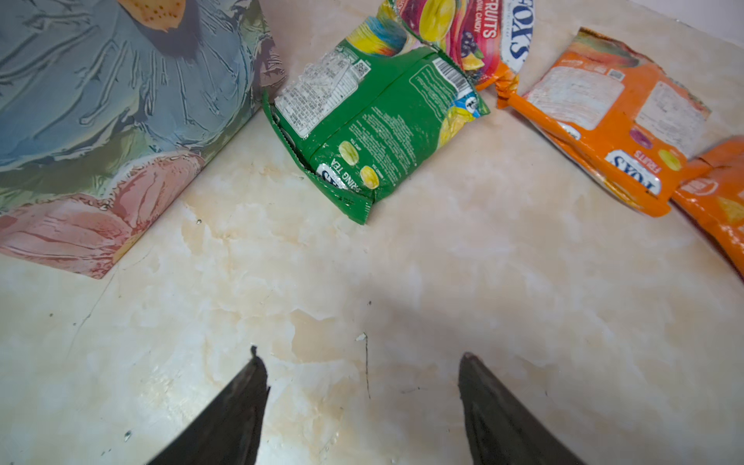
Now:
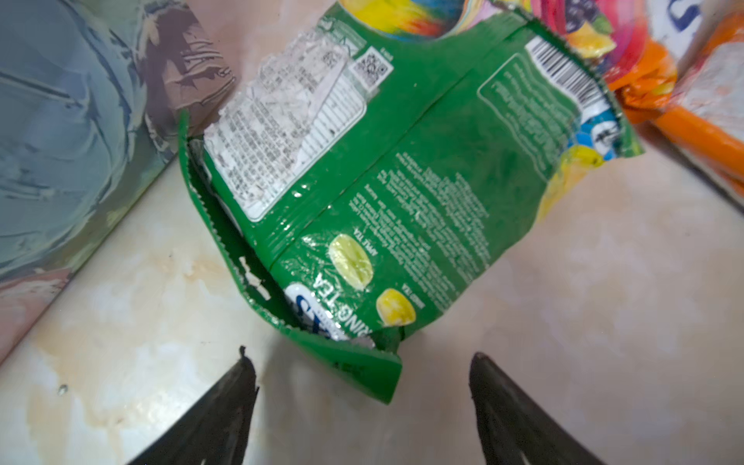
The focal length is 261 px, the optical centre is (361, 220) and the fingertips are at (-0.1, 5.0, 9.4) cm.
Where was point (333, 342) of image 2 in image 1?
[339, 189]
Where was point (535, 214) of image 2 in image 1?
[437, 138]
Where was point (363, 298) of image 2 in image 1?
[354, 169]
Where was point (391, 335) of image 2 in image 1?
[367, 193]
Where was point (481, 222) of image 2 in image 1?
[409, 138]
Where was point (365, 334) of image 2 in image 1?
[354, 187]
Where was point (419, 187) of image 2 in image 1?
[381, 121]
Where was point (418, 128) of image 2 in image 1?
[381, 95]
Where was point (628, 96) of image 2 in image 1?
[498, 91]
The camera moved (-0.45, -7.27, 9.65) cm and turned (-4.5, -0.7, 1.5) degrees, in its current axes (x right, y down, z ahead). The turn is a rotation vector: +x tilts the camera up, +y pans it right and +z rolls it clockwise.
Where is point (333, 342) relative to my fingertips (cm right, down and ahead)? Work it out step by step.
Match in image 1: (339, 189)
Lens distortion: small
Corrected for the turn = (339, 189) rotated by (4.5, 0.7, -1.5) degrees = (341, 169)
Shift in y = 169 − 342 = -173 px
Pixels from centre = 169 − 220 = -51 px
Depth = (focal length × move down − pixels from centre × move ahead) / shift = (261 × (-7.27) − (-51) × 9.65) / (-173) = (-1897.47 − (-492.15)) / (-173) = -1405.32 / (-173) = 8.1 cm
Right of the camera ≈ -0.9 cm
Down from the camera ≈ 3.6 cm
From the fingertips = (right, down, depth) − fingertips = (-0.9, 3.6, 8.1) − (-0.1, 5.0, 9.4) = (-0.8, -1.4, -1.3) cm
Would closing now pinch that exact spot? no
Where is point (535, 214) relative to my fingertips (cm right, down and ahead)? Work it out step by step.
Match in image 1: (437, 138)
Lens distortion: small, but non-square pixels can throw off triangulation
Depth by eye ≈ 9.5 cm
Right of the camera = (x − centre x) × depth / focal length = (535 − 361) × 9.5 / 261 = 6.3 cm
Down from the camera = (y − centre y) × depth / focal length = (214 − 220) × 9.5 / 261 = -0.2 cm
From the fingertips = (right, down, depth) − fingertips = (6.3, -0.2, 9.5) − (-0.1, 5.0, 9.4) = (6.4, -5.2, 0.1) cm
Would closing now pinch that exact spot? no
